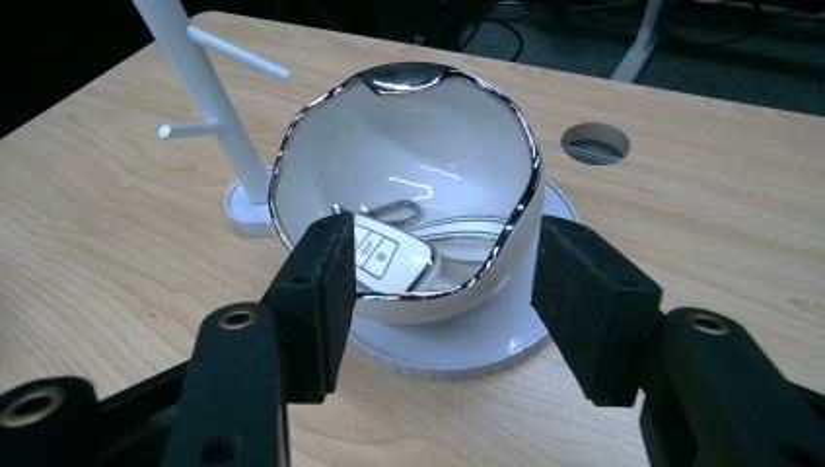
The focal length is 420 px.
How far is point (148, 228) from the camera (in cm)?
33.1
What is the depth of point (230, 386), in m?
0.055
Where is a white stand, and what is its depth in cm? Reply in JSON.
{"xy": [181, 39], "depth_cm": 21.9}
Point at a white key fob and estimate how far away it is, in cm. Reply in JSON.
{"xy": [395, 259], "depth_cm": 21.6}
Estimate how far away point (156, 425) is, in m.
0.064
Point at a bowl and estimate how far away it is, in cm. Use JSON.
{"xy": [407, 150], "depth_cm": 25.9}
